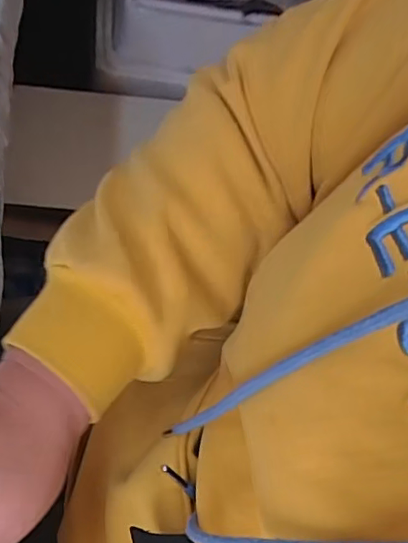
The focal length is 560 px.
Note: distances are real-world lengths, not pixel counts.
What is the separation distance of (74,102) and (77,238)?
24.34 inches

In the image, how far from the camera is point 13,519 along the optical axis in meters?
0.24

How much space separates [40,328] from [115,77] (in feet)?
2.16

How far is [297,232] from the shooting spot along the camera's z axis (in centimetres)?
26.6

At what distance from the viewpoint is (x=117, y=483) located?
0.33m

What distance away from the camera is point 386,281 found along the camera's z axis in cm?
21.1

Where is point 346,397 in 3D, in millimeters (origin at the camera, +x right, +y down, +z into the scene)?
(49, 47, 205)

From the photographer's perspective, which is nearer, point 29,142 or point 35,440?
point 35,440

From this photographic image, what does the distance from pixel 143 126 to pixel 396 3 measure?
0.71 metres

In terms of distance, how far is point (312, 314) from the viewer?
0.743ft

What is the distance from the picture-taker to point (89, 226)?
0.997 feet

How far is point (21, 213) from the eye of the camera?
2.362 feet

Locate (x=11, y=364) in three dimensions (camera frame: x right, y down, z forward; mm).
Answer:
(-101, 48, 275)

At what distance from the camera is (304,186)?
313 mm

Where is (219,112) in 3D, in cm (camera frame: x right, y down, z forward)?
(0.4, -7.8, 32.4)

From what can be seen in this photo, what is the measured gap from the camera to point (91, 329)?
281 mm

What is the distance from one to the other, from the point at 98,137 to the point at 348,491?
0.83 metres

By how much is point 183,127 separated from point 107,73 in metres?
0.59

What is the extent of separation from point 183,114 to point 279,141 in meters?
0.06
